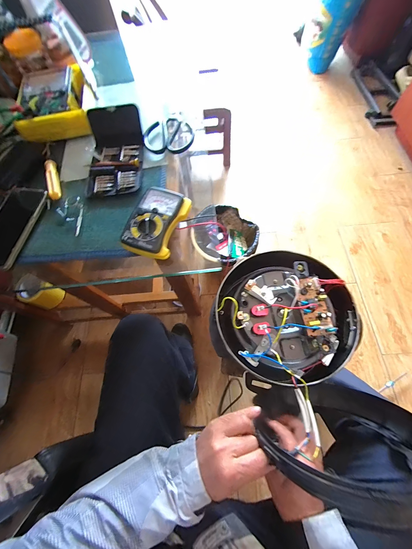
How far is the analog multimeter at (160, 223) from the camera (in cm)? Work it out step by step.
Endpoints: (170, 190), (140, 255)
Physical size ≈ 11.6 cm
Apparent size = sqrt((170 - 140)^2 + (255 - 190)^2) = 72 px
Focal length ≈ 230 px
Depth = focal length * physical size / apparent size = 230 * 11.6 / 72 = 37.1 cm
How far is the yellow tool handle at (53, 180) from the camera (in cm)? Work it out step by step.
Endpoints: (49, 159), (56, 200)
Physical size ≈ 7.8 cm
Apparent size = sqrt((56 - 49)^2 + (200 - 159)^2) = 42 px
Depth = focal length * physical size / apparent size = 230 * 7.8 / 42 = 42.7 cm
